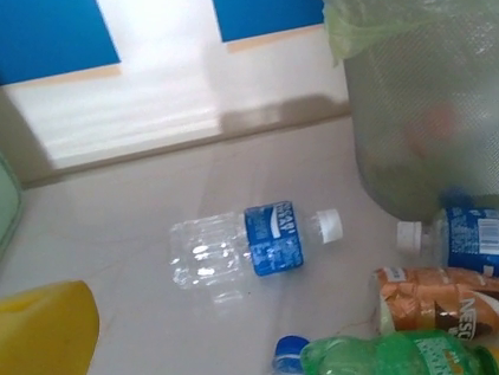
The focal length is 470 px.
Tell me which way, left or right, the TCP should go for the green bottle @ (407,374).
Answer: right
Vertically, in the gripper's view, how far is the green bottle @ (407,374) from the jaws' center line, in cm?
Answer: down by 18.9 centimeters
